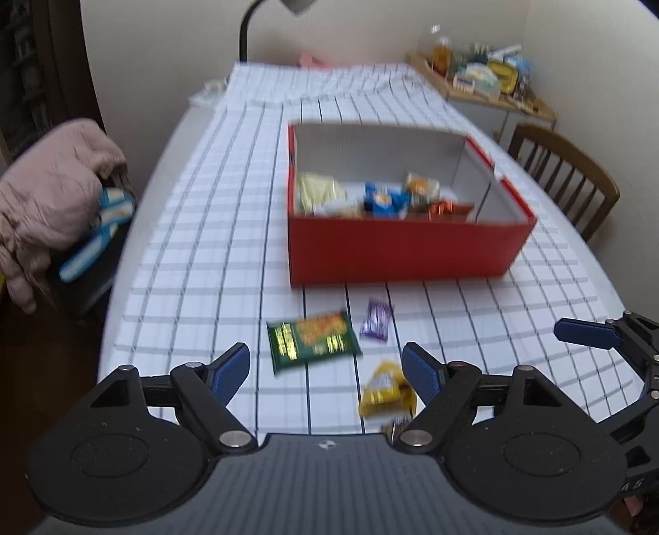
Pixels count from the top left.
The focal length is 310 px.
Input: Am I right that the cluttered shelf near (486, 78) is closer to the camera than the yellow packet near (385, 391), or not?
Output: no
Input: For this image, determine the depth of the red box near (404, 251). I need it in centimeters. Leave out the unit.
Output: 30.6
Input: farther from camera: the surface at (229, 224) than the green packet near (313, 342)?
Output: yes
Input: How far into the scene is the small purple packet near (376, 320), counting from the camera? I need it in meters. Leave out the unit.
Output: 0.314
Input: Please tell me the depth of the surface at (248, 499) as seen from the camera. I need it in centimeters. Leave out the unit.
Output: 4.0
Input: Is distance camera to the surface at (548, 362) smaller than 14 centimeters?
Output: no
